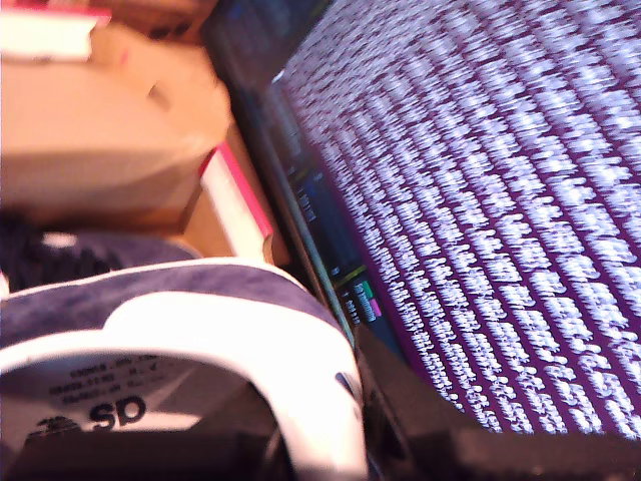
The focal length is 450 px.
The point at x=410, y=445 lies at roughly 7.4 centimetres from the camera.
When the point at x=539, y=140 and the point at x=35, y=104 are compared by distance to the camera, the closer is the point at x=539, y=140.
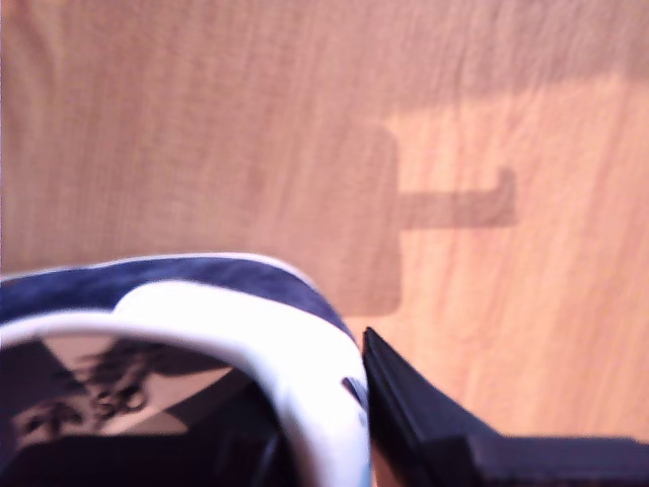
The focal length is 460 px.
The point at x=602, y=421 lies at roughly 18.4 centimetres from the camera.
